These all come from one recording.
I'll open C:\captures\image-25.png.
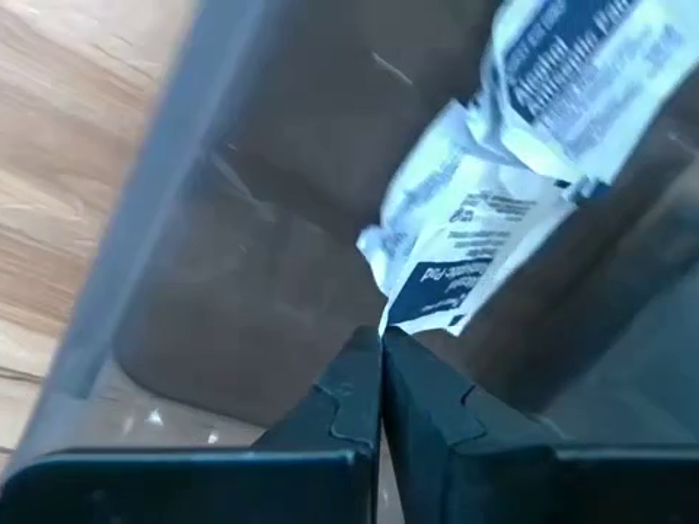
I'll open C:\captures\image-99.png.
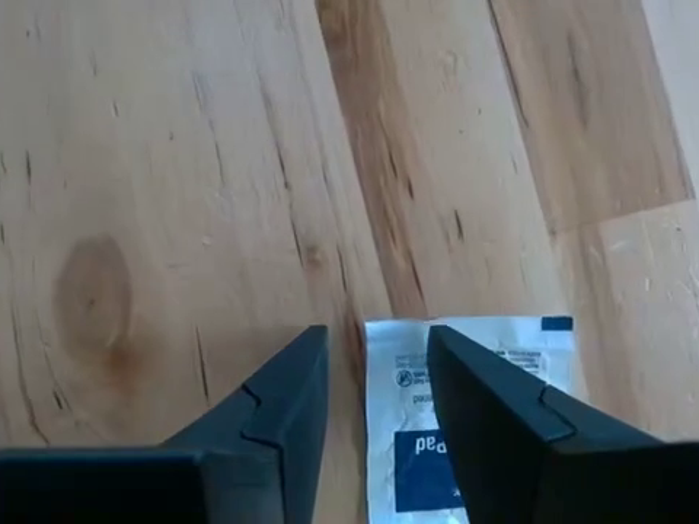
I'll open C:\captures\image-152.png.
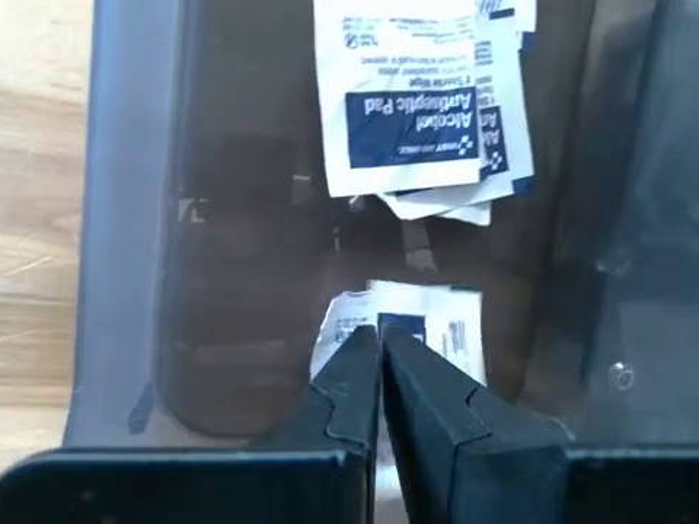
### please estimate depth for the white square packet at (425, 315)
around 151 mm

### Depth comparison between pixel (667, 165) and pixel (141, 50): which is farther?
pixel (667, 165)

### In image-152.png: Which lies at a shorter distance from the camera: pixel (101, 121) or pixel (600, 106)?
pixel (101, 121)

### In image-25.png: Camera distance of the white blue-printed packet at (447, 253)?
around 129 mm

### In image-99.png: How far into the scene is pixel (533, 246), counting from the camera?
around 113 mm

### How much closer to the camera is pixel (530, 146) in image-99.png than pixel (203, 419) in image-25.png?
56 mm

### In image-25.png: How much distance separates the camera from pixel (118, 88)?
around 111 mm

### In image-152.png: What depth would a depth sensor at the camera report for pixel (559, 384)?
around 162 mm

